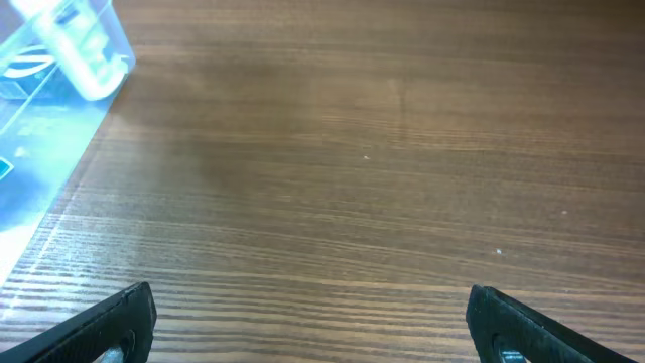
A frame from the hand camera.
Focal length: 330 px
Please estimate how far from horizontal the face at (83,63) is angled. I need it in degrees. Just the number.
81
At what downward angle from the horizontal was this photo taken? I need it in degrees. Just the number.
53
